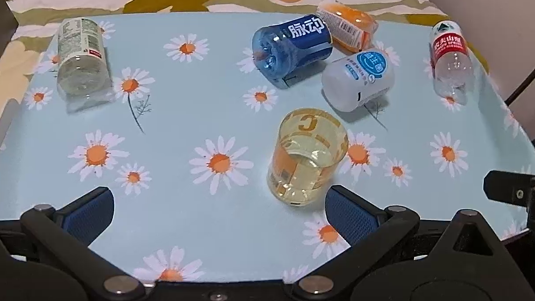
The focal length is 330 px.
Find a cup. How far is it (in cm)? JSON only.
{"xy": [308, 157], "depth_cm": 26.0}
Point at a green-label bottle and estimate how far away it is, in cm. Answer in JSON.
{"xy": [82, 58], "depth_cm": 35.0}
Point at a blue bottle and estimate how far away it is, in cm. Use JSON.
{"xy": [292, 49], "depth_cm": 36.9}
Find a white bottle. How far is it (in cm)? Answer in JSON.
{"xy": [359, 80], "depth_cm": 33.6}
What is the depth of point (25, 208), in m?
0.291
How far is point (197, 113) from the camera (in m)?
0.376
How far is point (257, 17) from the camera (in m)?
0.492
